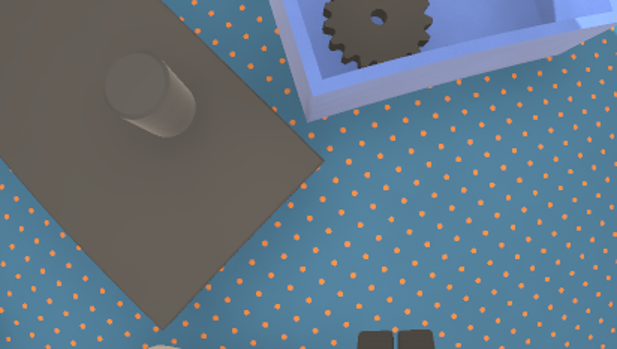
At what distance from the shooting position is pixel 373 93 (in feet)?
0.775

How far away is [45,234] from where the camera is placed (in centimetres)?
25.8

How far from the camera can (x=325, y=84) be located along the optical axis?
0.199 meters

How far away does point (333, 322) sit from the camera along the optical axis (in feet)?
0.856

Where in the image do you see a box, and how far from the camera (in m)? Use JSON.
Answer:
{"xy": [101, 159], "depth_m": 0.225}

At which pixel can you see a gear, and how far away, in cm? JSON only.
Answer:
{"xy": [382, 5], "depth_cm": 25.5}

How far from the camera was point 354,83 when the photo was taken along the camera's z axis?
199mm
